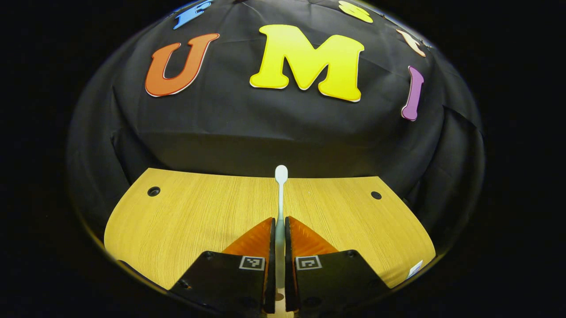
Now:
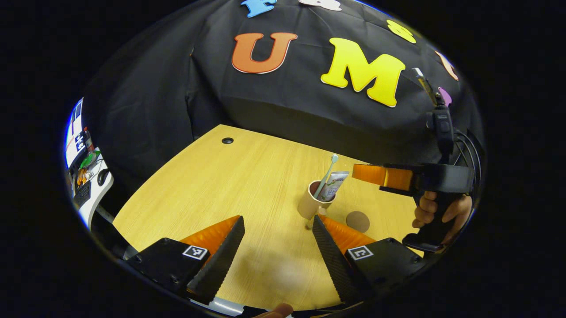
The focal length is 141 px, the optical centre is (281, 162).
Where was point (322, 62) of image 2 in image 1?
[250, 59]
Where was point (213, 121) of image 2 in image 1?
[144, 163]
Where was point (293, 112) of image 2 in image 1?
[220, 138]
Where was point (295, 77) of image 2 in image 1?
[215, 87]
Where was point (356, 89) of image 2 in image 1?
[302, 86]
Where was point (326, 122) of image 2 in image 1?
[268, 142]
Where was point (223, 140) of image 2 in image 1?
[149, 191]
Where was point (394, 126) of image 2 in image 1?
[363, 126]
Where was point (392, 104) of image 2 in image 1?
[356, 97]
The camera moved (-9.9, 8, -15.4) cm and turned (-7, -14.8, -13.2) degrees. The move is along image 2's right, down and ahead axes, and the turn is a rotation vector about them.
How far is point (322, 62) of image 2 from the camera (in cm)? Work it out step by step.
In image 1: (250, 59)
Lens distortion: too large to triangulate
Depth by eye ≈ 41.4 cm
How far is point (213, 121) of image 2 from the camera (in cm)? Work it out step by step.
In image 1: (144, 163)
Lens distortion: too large to triangulate
Depth by eye ≈ 66.1 cm
